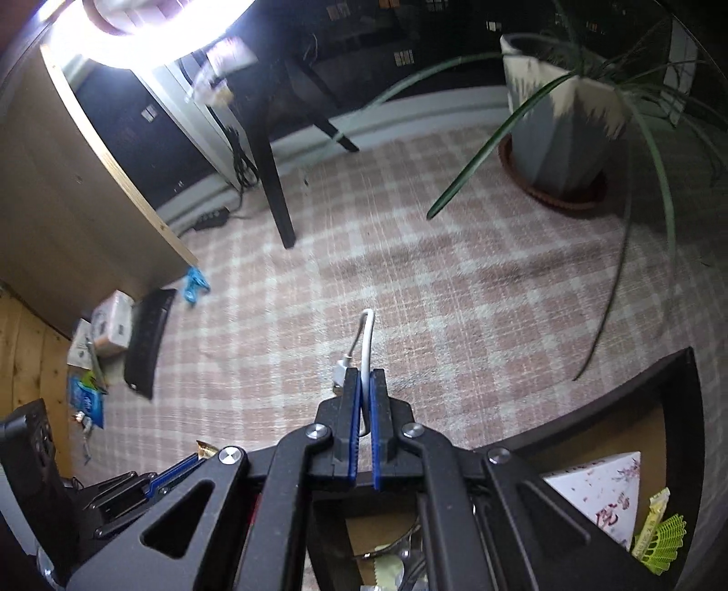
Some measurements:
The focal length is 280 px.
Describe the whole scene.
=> A black gripper with blue inner pads holds a white cable above a surface covered with a checked cloth. A plant with long, thin leaves stands near a dark window, and a bright lamp shines at the upper left. A dark-edged box with assorted items sits at the lower right, and more small items lie on the left.
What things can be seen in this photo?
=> A gripper, a white cable, a checked cloth, a potted plant, a bright lamp, a dark-edged box of items, a black case-like object, a crumpled blue item and some small packages are in view.
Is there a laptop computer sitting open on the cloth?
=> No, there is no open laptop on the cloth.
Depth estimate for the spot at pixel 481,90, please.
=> 29.0 centimetres
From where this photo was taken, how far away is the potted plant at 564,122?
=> 14.2 centimetres
